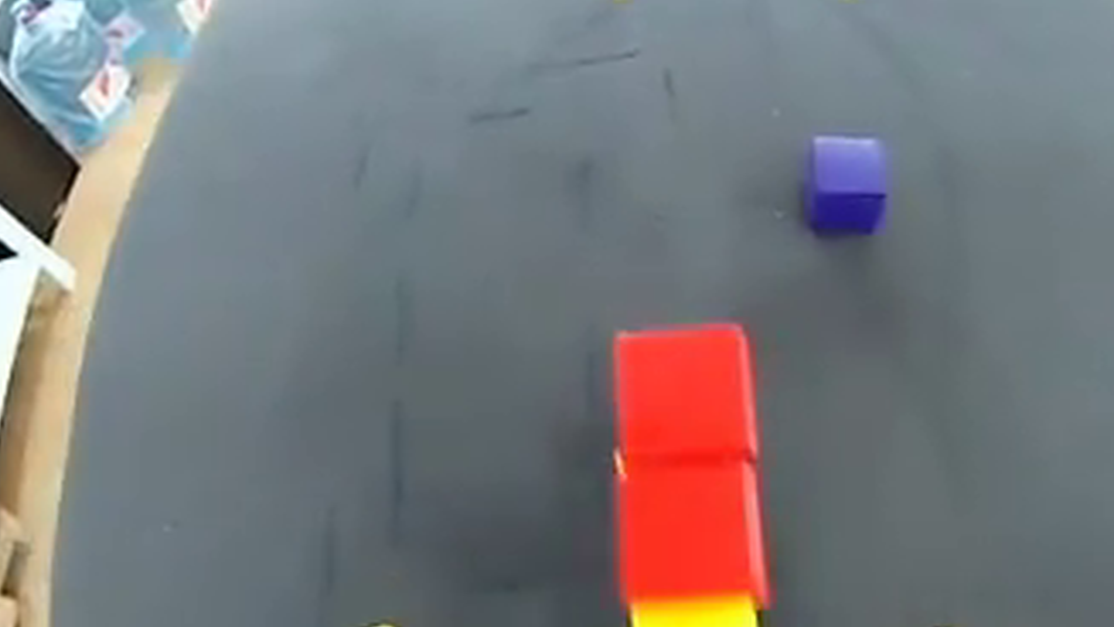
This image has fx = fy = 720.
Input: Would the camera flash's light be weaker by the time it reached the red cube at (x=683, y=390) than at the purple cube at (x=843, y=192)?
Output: no
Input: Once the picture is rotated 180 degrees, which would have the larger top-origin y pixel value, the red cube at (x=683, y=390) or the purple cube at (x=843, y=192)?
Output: the purple cube
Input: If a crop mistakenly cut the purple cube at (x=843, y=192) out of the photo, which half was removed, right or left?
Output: right
